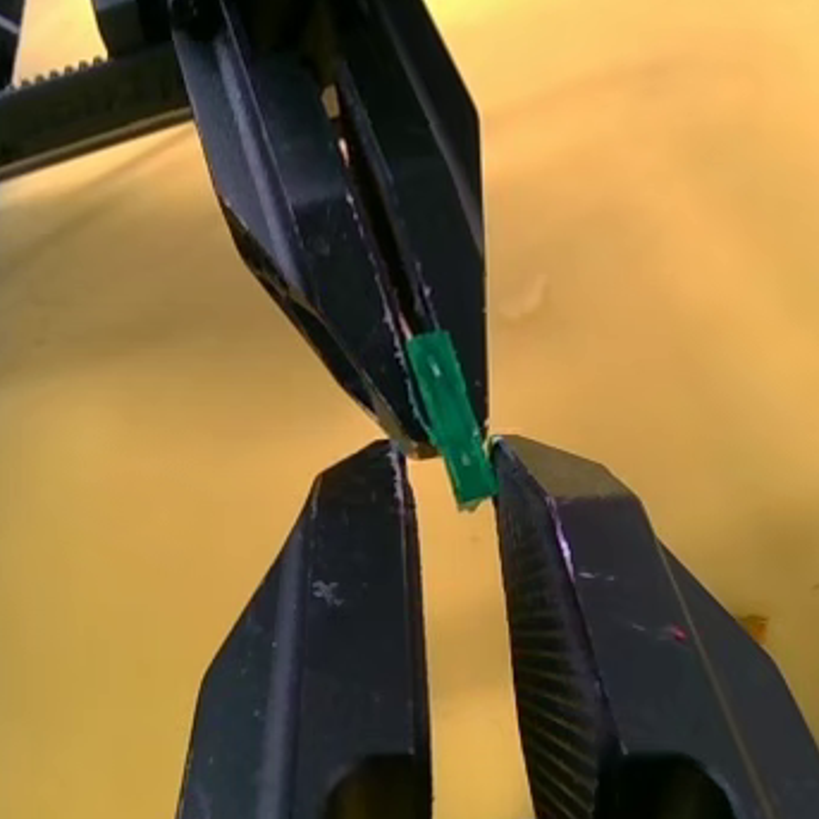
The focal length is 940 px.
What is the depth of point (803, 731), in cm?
6.3
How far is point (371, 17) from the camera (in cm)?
12.3
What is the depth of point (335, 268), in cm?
10.4
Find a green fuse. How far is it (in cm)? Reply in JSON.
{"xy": [452, 428], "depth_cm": 9.4}
